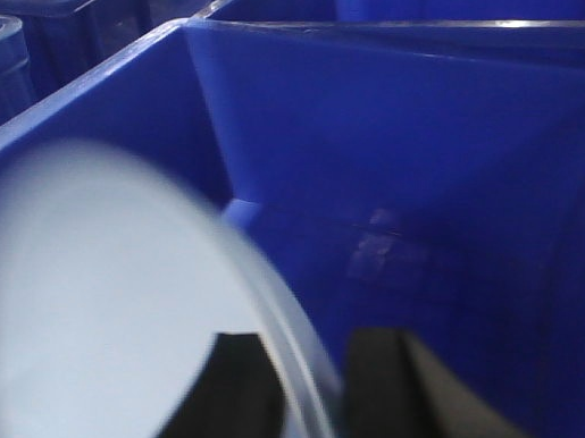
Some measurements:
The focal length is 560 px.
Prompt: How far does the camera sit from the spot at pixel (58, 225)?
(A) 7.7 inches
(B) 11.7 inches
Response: (A) 7.7 inches

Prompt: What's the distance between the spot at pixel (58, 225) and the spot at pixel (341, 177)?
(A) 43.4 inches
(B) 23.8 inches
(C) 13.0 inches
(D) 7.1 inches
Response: (C) 13.0 inches

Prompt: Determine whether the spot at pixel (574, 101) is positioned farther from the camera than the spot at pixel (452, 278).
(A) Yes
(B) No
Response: (B) No

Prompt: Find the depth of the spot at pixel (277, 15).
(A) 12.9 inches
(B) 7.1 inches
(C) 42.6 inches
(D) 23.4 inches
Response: (D) 23.4 inches

